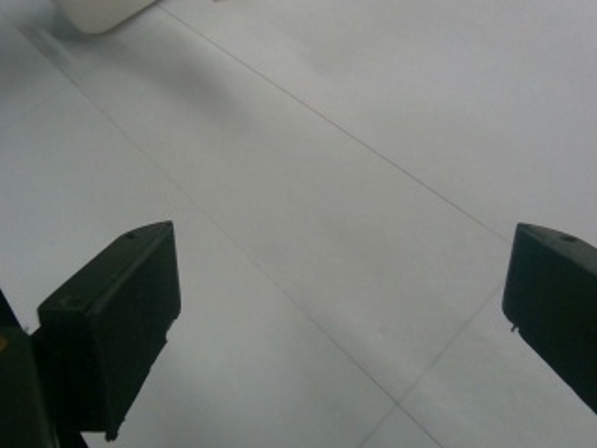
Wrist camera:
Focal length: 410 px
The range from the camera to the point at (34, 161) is 10.5 inches.
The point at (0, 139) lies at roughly 11.1 inches from the camera.
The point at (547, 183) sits 8.1 inches from the camera.
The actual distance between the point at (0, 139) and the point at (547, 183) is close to 13.6 inches.
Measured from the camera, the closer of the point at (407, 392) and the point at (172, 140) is the point at (407, 392).
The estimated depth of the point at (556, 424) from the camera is 6.2 inches.
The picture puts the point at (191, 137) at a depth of 10.1 inches.
